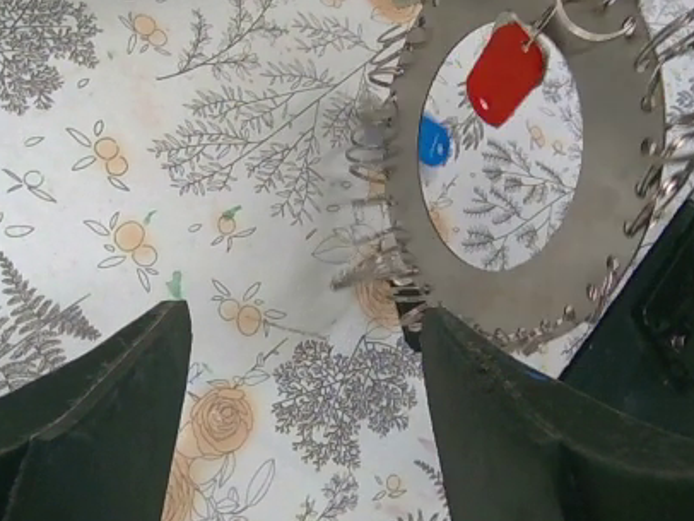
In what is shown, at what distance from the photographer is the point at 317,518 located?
286mm

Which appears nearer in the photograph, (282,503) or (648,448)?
(648,448)

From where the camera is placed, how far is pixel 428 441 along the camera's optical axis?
12.88 inches

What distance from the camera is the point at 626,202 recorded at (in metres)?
0.186

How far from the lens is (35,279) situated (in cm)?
23.9

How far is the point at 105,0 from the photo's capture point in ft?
0.900

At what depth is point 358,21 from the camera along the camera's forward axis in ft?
1.163

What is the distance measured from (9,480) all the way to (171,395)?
0.231 ft

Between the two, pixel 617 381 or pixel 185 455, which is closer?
pixel 185 455

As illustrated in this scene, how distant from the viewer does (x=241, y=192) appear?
29.5cm

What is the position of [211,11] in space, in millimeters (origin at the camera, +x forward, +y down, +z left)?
(304, -116, 63)

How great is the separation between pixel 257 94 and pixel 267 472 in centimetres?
16.8

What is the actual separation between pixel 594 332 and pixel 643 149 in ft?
0.838

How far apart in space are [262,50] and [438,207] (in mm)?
123

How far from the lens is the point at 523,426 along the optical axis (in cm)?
8.2

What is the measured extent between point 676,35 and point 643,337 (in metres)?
0.309

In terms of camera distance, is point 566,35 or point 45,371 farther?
point 45,371

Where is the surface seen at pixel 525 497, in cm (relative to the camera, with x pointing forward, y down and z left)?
(8.0, 2.7, -2.1)

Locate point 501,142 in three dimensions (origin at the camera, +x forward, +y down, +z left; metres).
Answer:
(0.401, -0.070, -0.091)

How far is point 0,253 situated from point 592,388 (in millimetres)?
329

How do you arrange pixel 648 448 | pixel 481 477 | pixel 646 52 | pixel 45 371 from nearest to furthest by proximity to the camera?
pixel 648 448
pixel 481 477
pixel 646 52
pixel 45 371

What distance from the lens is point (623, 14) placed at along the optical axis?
0.584 ft

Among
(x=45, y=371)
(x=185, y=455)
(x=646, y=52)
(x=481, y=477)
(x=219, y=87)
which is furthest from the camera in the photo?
(x=219, y=87)
